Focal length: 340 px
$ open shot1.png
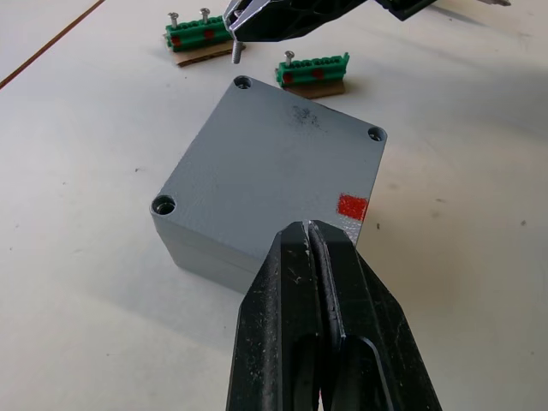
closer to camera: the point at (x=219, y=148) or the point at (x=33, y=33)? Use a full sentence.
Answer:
Of the point at (x=219, y=148) and the point at (x=33, y=33), the camera is closer to the point at (x=219, y=148).
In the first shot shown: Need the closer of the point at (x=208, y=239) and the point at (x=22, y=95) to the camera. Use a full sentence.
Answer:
Weighing the point at (x=208, y=239) against the point at (x=22, y=95) for camera distance, the nearer is the point at (x=208, y=239).
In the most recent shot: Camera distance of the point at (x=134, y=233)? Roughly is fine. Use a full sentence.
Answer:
The z-distance from the camera to the point at (x=134, y=233) is 168 mm.
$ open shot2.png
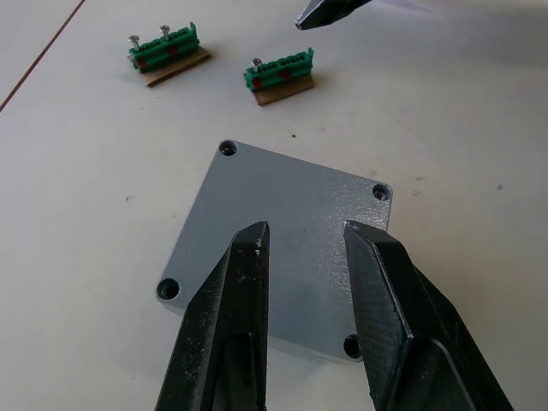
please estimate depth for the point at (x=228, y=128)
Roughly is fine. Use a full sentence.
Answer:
The camera is separated from the point at (x=228, y=128) by 219 mm.
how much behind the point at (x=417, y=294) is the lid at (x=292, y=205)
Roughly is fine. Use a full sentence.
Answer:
The depth gap between the point at (x=417, y=294) and the farther lid at (x=292, y=205) is 68 mm.
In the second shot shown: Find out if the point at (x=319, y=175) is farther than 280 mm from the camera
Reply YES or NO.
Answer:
NO.
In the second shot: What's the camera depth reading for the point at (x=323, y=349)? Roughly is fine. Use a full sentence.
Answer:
In camera coordinates, the point at (x=323, y=349) has a depth of 110 mm.
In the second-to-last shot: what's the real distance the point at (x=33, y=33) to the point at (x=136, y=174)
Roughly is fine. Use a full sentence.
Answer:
The 3D distance between the point at (x=33, y=33) and the point at (x=136, y=174) comes to 137 mm.
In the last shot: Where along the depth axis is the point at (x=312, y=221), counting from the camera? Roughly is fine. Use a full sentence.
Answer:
The point at (x=312, y=221) lies at roughly 131 mm from the camera.
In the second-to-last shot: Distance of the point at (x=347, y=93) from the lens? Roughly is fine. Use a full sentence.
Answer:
The estimated depth of the point at (x=347, y=93) from the camera is 233 mm.
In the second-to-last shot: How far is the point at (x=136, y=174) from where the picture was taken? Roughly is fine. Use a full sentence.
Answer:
Along the camera's viewing axis, the point at (x=136, y=174) is 184 mm out.
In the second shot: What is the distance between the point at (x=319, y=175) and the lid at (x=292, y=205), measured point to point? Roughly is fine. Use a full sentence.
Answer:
A straight line from the point at (x=319, y=175) to the lid at (x=292, y=205) would be 18 mm long.
